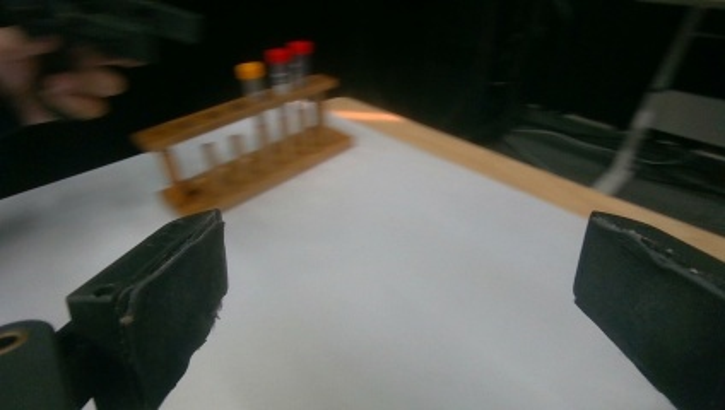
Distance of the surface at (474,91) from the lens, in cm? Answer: Approximately 151.0 centimetres.
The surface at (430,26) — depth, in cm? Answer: Approximately 143.9 centimetres.
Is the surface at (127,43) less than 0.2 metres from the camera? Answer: No.
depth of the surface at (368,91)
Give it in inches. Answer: Approximately 66.0 inches.
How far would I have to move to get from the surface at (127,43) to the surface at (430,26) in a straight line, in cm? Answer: Approximately 138.7 centimetres.
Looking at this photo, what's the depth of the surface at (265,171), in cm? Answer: Approximately 43.4 centimetres.
